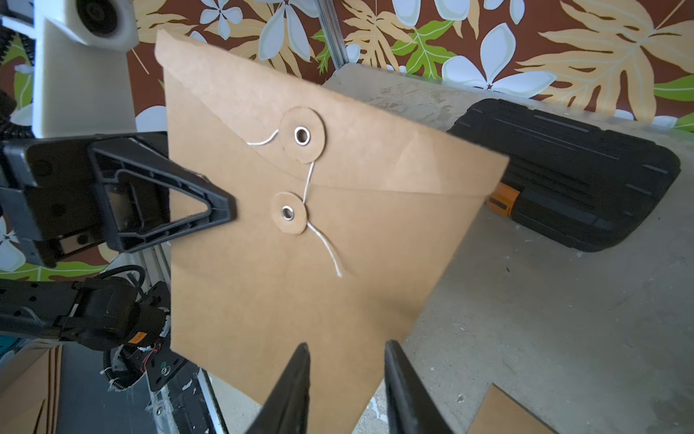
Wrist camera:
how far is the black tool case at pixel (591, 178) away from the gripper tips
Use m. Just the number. 0.368
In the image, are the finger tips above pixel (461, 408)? yes
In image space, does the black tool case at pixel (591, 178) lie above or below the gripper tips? above
